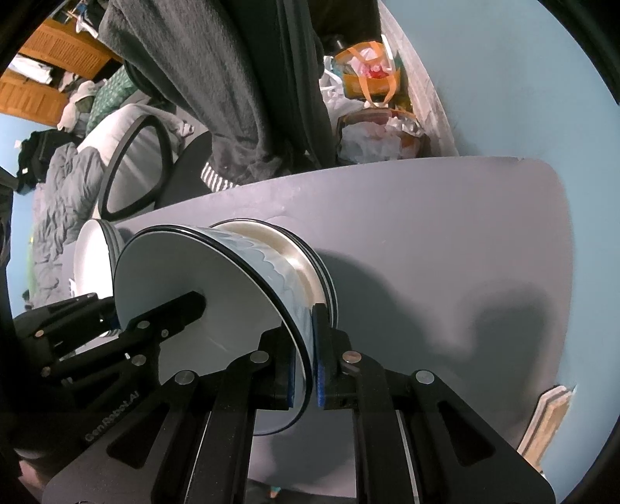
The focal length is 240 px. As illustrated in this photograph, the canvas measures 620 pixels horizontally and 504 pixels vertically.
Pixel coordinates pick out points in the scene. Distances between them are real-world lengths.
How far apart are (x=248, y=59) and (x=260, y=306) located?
0.792 feet

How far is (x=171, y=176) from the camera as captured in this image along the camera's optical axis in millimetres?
516

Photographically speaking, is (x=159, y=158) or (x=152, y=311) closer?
(x=152, y=311)

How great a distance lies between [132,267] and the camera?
0.103 m

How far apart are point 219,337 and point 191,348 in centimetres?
2.1

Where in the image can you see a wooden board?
(550,423)

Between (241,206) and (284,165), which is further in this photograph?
(284,165)

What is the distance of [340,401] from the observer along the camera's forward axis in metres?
0.064

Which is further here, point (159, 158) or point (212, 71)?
point (159, 158)

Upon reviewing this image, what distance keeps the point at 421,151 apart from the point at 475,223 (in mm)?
496

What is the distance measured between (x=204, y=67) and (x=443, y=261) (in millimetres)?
338

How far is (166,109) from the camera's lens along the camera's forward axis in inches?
42.29

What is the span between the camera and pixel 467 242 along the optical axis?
0.150 meters

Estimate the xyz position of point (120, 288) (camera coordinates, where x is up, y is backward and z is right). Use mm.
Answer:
(-19, -102, -98)

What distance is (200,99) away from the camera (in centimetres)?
30.3

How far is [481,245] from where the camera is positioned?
146 mm

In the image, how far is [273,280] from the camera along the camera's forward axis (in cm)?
9.1

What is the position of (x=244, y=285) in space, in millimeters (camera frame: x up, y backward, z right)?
(-19, -135, -33)
